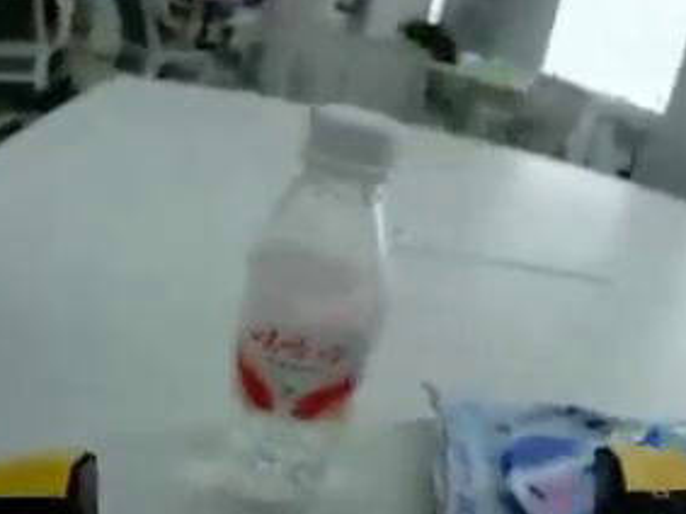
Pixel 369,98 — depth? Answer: About 1354 mm from the camera.
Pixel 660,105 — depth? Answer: About 2810 mm from the camera.
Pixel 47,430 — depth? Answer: About 220 mm from the camera.
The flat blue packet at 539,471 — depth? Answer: About 255 mm from the camera.
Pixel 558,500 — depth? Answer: About 222 mm from the camera.
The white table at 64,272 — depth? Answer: About 339 mm from the camera.
